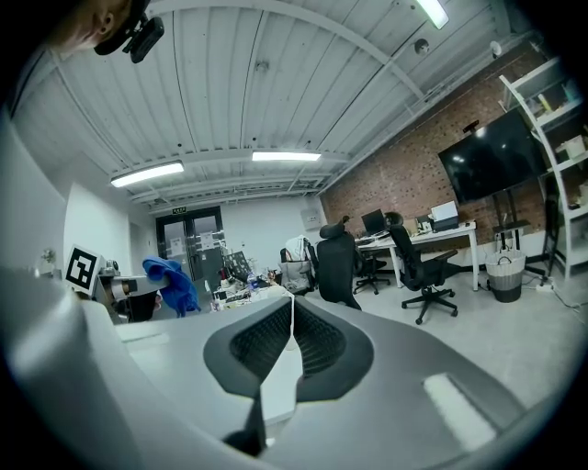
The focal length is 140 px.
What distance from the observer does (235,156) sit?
2053 mm

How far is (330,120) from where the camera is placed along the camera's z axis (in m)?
1.923

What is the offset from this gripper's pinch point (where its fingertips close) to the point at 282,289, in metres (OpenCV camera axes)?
(-0.080, 0.457, 1.007)

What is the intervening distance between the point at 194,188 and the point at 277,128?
205.3cm

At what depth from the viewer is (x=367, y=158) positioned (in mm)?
2604

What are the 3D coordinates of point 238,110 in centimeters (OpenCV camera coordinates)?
(-70.2, -152.8, 140.9)

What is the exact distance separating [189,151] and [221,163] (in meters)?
0.651

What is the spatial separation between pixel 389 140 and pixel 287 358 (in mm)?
3294

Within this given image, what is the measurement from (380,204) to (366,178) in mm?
662

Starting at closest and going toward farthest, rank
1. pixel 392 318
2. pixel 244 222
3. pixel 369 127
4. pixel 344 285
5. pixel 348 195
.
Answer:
1. pixel 344 285
2. pixel 392 318
3. pixel 369 127
4. pixel 348 195
5. pixel 244 222

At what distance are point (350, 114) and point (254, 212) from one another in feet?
10.497

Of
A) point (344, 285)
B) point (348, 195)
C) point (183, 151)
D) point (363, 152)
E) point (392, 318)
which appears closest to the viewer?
point (344, 285)

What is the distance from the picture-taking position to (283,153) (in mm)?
2028

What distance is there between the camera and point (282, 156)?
2.096 meters

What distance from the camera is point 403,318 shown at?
116.2 cm

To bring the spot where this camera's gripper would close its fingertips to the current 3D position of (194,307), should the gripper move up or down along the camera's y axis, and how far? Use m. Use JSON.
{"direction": "down", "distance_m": 0.086}

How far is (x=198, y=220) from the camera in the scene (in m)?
3.444

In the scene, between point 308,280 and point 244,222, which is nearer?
point 308,280

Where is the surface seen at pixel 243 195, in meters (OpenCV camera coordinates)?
(-1.267, -0.855, 3.451)

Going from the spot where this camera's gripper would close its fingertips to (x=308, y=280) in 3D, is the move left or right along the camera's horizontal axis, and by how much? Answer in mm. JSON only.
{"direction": "right", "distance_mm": 227}

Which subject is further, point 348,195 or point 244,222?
point 244,222

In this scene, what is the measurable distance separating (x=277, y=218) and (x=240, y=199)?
1.197 meters

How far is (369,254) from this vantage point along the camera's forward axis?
2415mm

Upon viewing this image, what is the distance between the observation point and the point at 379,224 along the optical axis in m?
2.357

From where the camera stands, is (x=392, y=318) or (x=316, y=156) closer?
(x=392, y=318)

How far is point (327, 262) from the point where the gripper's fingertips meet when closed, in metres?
1.126

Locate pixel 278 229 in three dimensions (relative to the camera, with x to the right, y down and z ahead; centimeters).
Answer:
(-40.1, 2.7, 394.4)
